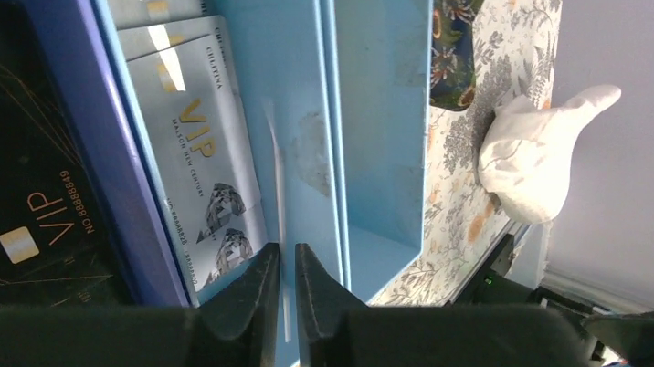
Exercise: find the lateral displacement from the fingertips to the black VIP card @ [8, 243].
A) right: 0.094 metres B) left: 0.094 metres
B
